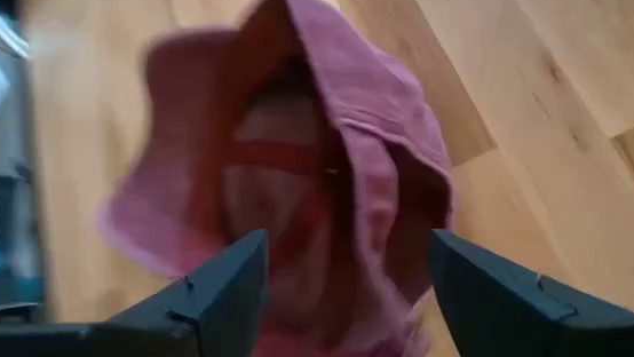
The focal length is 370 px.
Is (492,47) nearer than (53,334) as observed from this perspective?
No

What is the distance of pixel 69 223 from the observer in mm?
358

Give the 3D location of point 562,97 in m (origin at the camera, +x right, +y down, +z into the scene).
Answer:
(0.125, -0.041, 0.187)

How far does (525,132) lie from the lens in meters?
0.19

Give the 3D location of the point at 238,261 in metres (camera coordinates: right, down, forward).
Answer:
(-0.017, 0.018, 0.080)

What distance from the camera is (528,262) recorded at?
182mm

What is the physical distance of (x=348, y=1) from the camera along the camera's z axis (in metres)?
0.25

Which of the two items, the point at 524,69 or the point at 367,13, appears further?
the point at 367,13

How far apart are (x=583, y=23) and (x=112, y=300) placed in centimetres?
38.2

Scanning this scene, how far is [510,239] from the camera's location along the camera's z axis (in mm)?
187

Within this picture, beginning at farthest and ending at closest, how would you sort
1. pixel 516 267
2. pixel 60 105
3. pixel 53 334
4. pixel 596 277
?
pixel 60 105 > pixel 596 277 > pixel 516 267 > pixel 53 334

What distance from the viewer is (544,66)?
0.19 metres

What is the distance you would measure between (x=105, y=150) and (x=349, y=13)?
258 millimetres

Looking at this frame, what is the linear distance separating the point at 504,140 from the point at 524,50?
50mm

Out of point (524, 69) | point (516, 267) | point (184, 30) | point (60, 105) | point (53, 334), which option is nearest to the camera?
point (53, 334)

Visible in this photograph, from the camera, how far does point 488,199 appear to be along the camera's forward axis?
0.20 meters

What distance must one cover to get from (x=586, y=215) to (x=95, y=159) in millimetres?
389

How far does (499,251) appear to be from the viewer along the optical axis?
0.19 metres

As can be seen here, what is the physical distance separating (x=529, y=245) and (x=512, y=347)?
0.14 metres

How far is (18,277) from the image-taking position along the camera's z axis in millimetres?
353

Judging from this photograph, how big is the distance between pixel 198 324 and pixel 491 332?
57 mm

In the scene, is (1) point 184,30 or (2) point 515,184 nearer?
(2) point 515,184

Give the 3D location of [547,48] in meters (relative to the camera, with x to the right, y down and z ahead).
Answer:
(0.122, -0.069, 0.194)
